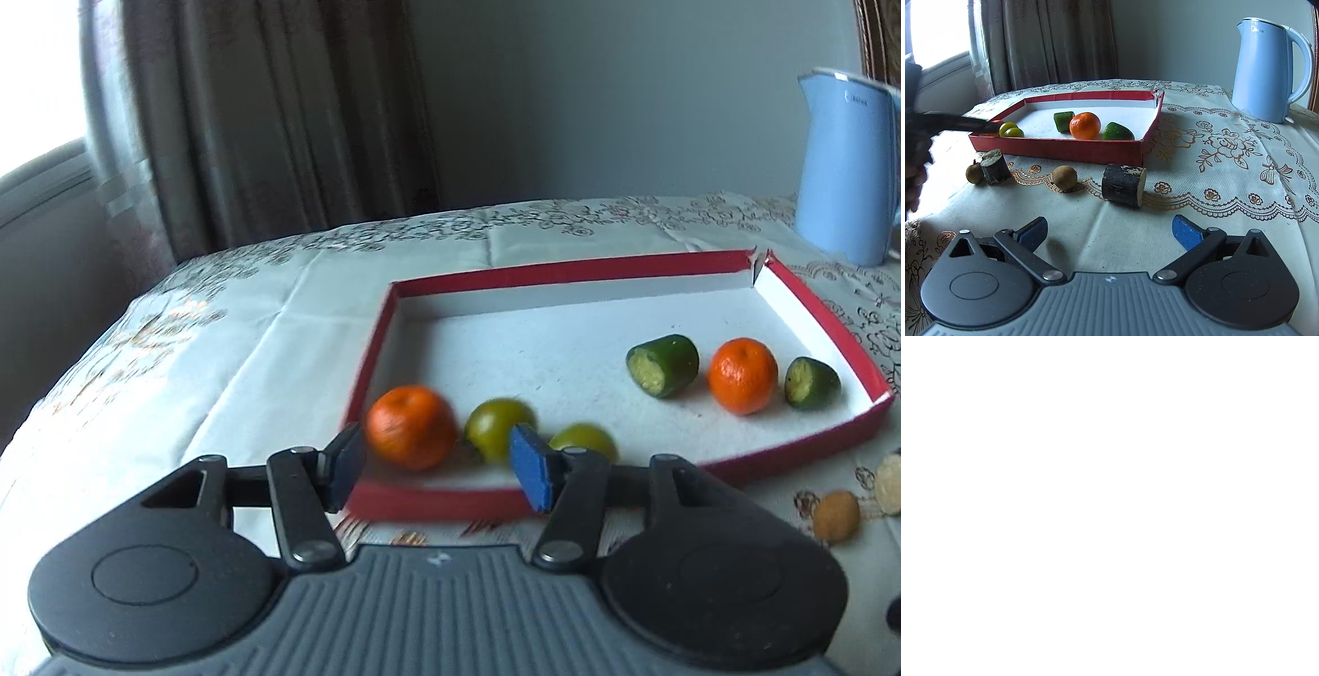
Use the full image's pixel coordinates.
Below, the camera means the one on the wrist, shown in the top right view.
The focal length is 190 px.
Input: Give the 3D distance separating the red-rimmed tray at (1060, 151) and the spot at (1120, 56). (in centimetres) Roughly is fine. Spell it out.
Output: one hundred twenty-two centimetres
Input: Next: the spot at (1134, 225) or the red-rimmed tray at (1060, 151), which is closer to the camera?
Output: the spot at (1134, 225)
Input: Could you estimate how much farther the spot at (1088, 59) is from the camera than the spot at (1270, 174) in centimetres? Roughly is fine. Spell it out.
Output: ninety-two centimetres
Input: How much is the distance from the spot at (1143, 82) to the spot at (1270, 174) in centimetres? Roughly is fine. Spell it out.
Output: forty-six centimetres
